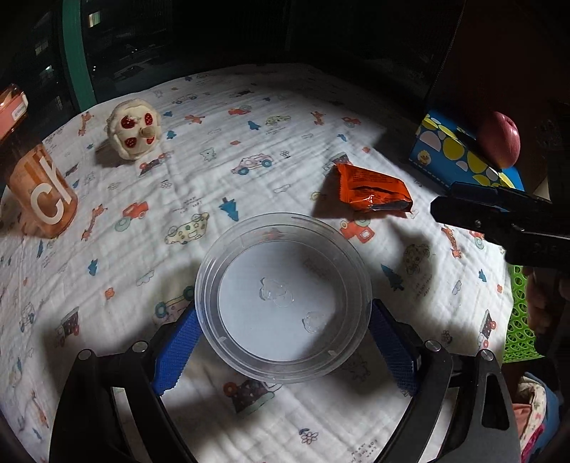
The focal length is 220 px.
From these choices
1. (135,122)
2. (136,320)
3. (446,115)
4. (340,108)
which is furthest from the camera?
(340,108)

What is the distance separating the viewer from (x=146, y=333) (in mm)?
144

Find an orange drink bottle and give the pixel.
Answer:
[43, 191]

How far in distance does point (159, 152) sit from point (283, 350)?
0.975ft

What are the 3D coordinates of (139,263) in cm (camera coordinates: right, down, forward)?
(-13.6, 2.0, 17.4)

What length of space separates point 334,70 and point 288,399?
0.774 metres

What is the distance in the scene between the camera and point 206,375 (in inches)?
5.32

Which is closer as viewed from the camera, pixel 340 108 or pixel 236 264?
pixel 236 264

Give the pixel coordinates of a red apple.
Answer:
(499,139)

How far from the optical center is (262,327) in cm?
11.6

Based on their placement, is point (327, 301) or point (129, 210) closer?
point (327, 301)

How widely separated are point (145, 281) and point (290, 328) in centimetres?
13.8

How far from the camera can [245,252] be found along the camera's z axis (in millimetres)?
134

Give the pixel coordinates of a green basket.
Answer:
(518, 313)

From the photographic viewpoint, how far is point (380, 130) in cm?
34.4

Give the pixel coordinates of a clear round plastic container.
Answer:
[283, 303]

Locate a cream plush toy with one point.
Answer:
[134, 130]

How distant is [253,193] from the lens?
22.9 centimetres

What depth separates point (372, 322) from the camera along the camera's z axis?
10.9 centimetres

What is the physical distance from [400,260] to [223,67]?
60.0 cm

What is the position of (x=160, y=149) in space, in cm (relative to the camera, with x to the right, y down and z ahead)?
(-17.8, -13.3, 25.9)

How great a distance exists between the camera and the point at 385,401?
0.132 m
